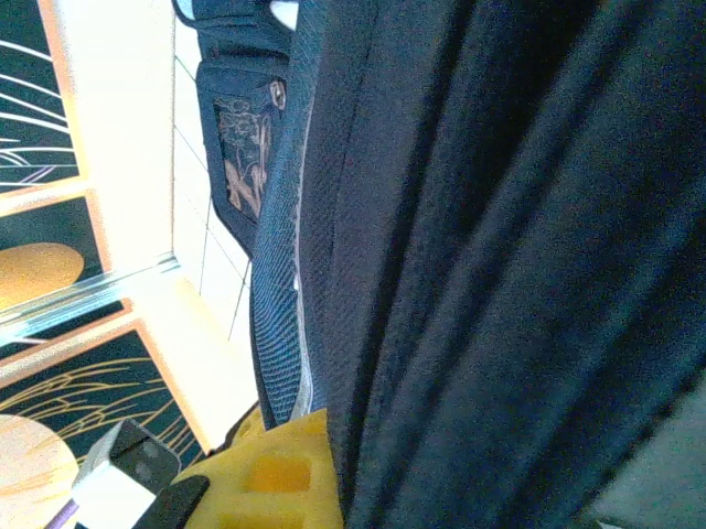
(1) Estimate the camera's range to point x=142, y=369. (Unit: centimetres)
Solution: 76.3
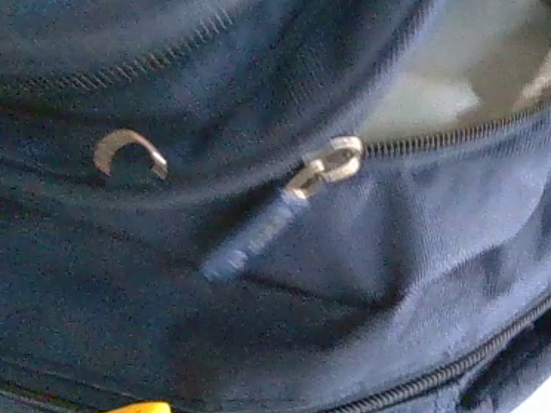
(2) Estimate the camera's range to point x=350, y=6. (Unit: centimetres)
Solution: 12.4
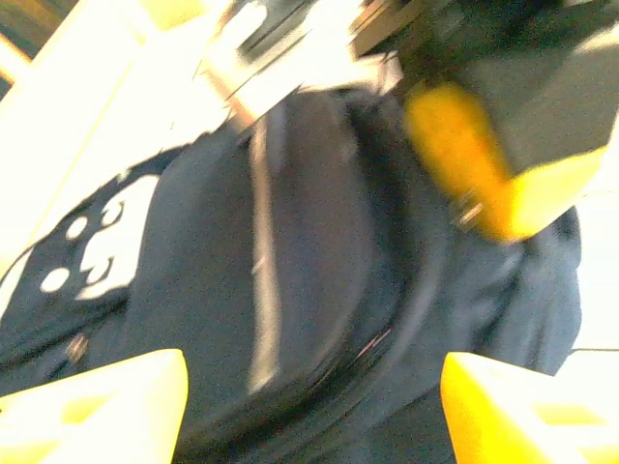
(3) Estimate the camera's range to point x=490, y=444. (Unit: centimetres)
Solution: 7.2
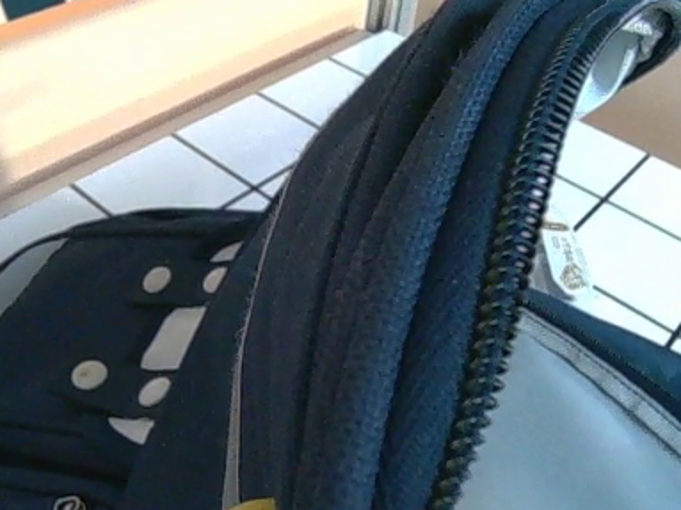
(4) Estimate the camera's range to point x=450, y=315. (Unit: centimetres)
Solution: 6.3
